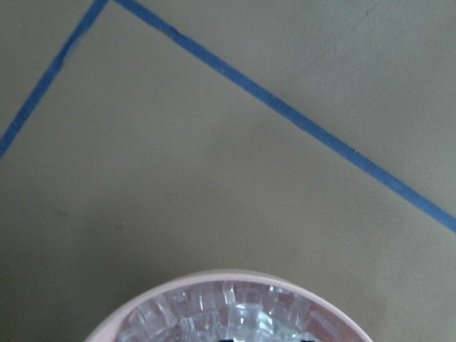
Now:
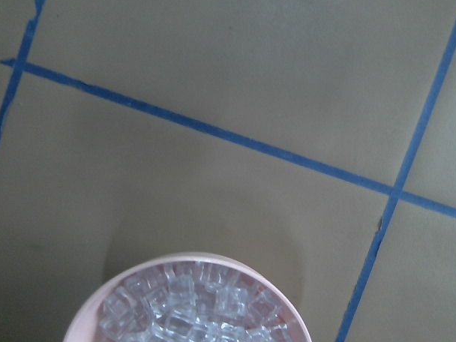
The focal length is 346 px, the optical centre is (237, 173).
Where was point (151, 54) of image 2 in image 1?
out of view
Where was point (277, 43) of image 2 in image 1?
out of view
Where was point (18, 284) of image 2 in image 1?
[15, 192]
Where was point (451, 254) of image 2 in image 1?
out of view
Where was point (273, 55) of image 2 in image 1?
out of view
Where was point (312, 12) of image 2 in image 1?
out of view
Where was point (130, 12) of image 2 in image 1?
out of view
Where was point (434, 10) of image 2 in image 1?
out of view
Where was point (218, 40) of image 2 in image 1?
out of view
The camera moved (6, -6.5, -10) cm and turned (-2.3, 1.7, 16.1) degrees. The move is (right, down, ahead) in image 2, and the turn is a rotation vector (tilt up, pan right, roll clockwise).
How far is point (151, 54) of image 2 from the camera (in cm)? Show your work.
Match in image 1: out of view, so can't triangulate
Depth by eye ≈ 35.3 cm
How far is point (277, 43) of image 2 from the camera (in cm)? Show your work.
Match in image 1: out of view, so can't triangulate
Depth by eye ≈ 35.5 cm
